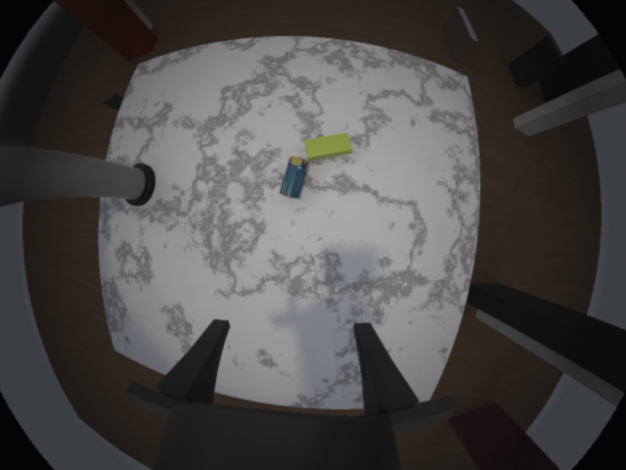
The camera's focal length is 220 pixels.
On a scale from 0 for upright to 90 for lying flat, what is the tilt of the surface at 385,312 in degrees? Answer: 90
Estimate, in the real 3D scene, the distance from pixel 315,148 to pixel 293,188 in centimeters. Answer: 7.6
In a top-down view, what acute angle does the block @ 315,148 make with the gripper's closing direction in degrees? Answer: 12
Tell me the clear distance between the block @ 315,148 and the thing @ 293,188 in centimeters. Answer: 0.6
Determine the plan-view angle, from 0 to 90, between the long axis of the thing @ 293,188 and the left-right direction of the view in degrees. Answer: 75
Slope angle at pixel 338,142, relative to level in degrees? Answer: 0
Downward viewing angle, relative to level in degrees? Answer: 87
